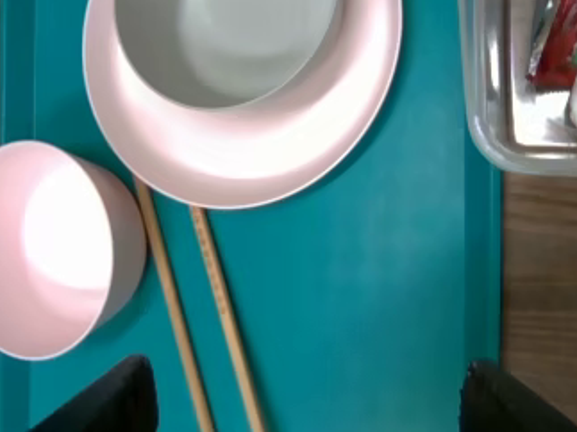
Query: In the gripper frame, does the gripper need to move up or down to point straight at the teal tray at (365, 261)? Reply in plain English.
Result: In the gripper's own frame, the vertical direction toward the teal tray at (365, 261) is down.
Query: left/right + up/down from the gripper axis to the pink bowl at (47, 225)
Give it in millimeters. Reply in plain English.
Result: Aligning the claw with the pink bowl at (47, 225) in the gripper's frame takes 164 millimeters to the left and 108 millimeters down.
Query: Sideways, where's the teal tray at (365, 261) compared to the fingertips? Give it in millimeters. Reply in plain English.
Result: Measured sideways from the fingers, the position of the teal tray at (365, 261) is 30 millimeters to the right.
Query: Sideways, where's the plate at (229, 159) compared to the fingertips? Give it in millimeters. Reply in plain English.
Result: Measured sideways from the fingers, the position of the plate at (229, 159) is 44 millimeters to the left.
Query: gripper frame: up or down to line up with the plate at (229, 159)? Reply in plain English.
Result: To aim directly at the plate at (229, 159), the end effector must shift, in its own frame, down.
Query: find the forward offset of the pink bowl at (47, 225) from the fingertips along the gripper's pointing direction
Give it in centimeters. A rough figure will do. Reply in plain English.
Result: Along where the gripper points, the separation between its tips and the pink bowl at (47, 225) is 24 centimeters.
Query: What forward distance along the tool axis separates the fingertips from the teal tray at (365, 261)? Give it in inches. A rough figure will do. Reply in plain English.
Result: The approach-axis offset between the TCP and the teal tray at (365, 261) is 7 inches.
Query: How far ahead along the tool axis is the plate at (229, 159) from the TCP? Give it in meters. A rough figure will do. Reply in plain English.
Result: Only counting the approach direction, the plate at (229, 159) is forward of the fingertip plane by 0.22 meters.
